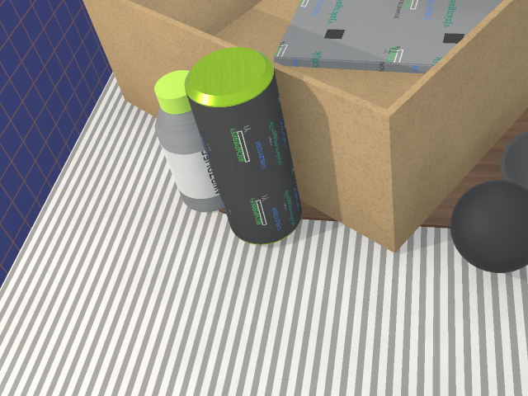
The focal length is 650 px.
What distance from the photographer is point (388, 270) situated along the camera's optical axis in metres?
0.429

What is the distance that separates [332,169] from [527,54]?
165mm

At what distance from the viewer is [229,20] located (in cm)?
64.8

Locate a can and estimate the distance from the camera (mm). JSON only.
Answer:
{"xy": [246, 142], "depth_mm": 383}

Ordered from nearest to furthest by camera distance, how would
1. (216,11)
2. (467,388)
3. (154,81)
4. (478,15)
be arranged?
(467,388) → (154,81) → (478,15) → (216,11)

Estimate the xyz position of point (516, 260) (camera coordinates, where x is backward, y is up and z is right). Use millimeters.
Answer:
(-379, -36, 146)

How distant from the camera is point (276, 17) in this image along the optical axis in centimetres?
64.3

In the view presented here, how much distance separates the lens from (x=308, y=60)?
0.576 meters

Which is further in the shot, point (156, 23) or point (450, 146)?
point (156, 23)

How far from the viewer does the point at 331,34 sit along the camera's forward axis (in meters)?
0.593

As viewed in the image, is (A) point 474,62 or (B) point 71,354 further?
(B) point 71,354

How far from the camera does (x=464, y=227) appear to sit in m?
0.386

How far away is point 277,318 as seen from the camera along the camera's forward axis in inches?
16.51

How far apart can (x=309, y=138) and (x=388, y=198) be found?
2.49 inches

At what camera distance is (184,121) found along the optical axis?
432mm

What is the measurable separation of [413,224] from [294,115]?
0.361 ft

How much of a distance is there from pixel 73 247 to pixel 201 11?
261mm

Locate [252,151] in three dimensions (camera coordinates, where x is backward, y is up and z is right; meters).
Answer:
(-0.389, 0.028, -0.007)
